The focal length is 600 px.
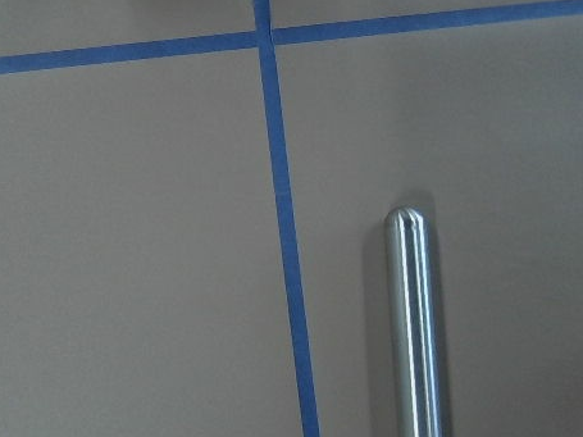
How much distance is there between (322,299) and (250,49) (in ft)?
0.511

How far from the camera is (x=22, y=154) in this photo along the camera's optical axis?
34.2 centimetres

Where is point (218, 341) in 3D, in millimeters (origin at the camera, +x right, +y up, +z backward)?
(-44, -74, -355)

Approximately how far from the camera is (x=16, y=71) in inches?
13.46

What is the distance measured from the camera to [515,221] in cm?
37.3

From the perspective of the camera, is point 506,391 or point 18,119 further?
point 506,391

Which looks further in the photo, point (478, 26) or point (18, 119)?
point (478, 26)

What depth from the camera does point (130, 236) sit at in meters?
0.349

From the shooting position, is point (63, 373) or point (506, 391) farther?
point (506, 391)

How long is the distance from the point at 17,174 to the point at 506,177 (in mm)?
294

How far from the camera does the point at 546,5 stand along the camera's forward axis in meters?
0.375

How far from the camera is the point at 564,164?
0.376 metres

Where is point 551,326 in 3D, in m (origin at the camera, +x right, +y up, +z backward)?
(0.160, -0.066, -0.376)

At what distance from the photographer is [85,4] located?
346 mm

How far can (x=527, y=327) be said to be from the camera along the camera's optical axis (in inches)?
14.73

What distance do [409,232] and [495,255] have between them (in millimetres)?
59

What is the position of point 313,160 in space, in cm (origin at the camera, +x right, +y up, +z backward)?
(1.3, 3.5, -36.0)

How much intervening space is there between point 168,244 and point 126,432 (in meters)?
0.115

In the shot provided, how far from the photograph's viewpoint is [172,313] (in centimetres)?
35.2

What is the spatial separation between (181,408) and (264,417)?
0.050 meters

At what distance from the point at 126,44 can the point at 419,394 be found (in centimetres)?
27.0
